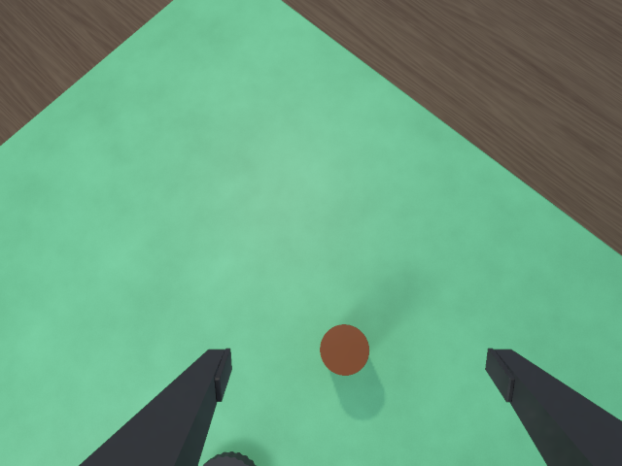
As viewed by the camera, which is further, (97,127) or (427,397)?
(97,127)

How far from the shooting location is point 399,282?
1.181 ft

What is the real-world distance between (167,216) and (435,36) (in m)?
1.087

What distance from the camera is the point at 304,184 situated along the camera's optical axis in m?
0.389

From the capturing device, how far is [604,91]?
111.8 cm

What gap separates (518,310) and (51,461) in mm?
399

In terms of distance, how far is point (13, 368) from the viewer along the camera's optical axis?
1.183 feet

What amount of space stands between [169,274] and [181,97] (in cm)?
17.9

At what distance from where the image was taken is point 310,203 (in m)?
0.384

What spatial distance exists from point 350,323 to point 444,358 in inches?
3.17

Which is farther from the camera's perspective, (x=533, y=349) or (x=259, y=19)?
(x=259, y=19)

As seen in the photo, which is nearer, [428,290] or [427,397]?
[427,397]

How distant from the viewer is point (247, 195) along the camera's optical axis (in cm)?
39.0

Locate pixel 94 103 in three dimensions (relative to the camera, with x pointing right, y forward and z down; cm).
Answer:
(-21.9, 42.7, -13.1)

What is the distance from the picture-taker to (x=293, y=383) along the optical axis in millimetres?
343

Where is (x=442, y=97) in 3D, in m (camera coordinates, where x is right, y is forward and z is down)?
(0.357, 1.143, -0.368)

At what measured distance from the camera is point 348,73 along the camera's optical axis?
418 mm
